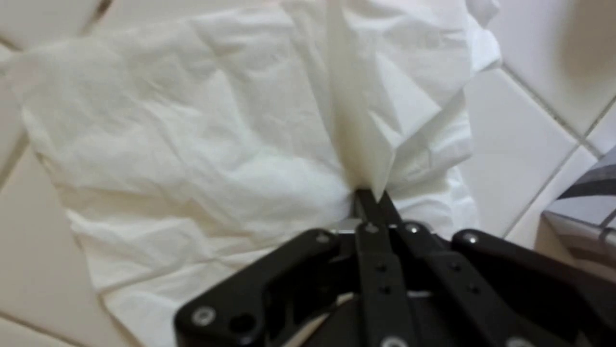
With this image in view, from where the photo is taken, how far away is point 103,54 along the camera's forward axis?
13.9cm

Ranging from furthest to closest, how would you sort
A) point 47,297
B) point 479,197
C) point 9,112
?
1. point 479,197
2. point 47,297
3. point 9,112

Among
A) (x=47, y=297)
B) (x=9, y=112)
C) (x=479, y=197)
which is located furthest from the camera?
(x=479, y=197)

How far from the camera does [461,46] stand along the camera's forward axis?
148 millimetres

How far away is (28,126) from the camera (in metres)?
0.14

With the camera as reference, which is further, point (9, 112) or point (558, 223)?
point (558, 223)

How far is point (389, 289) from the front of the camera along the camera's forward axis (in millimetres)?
89

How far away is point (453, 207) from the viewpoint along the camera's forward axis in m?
0.17

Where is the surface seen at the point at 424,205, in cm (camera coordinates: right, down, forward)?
(5.4, 1.4, 16.8)

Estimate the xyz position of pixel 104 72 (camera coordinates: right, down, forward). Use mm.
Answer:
(-82, -41, 141)

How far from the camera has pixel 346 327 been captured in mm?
85

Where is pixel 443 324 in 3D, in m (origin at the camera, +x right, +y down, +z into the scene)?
(0.032, 0.036, 0.086)

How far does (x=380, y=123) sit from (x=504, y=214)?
0.329 feet

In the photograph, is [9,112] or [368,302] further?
[9,112]

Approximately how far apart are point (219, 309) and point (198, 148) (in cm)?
8.2

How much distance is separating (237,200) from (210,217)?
0.050 feet

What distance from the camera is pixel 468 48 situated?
149 millimetres

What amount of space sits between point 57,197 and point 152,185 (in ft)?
0.13

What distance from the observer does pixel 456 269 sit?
0.319 ft

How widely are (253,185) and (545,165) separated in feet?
0.51

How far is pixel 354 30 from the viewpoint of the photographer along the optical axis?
0.469 ft

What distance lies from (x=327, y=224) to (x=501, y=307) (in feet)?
0.31

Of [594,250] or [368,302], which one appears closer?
[368,302]
